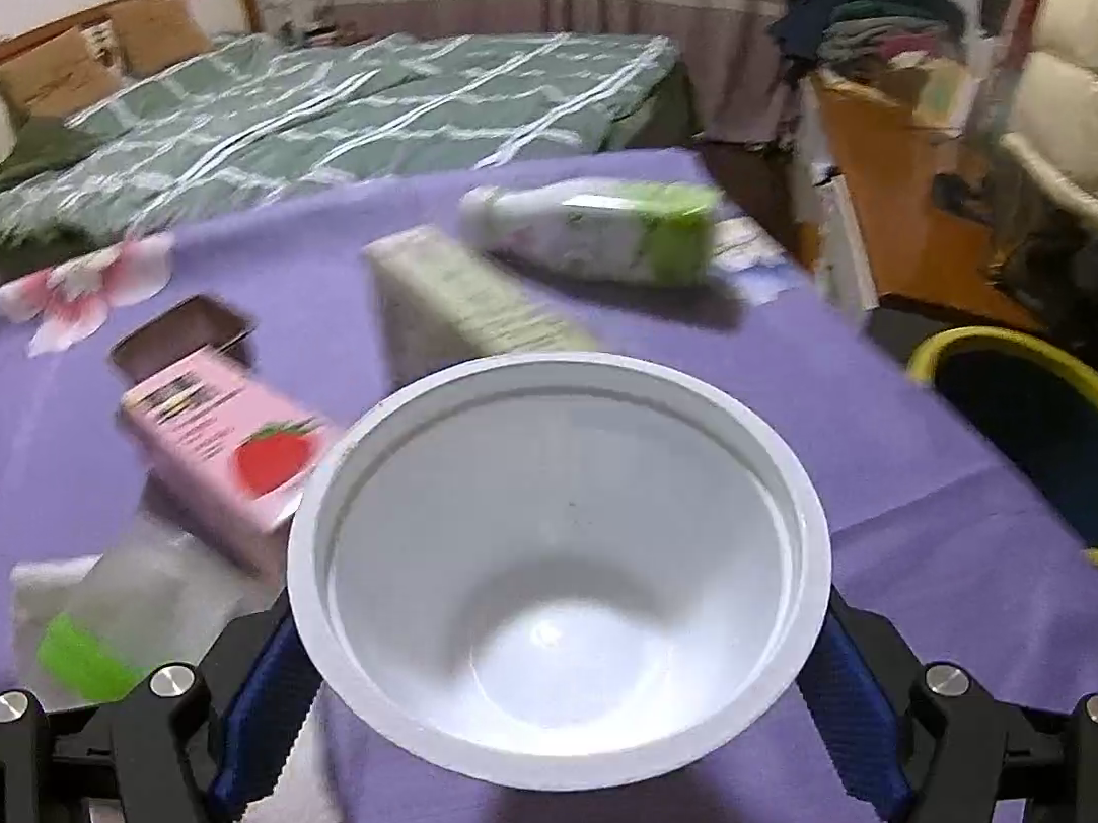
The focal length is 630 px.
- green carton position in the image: (465, 305)
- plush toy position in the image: No plush toy in view.
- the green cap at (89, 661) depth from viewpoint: 12.0 cm.
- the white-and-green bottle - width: 5.8 cm.
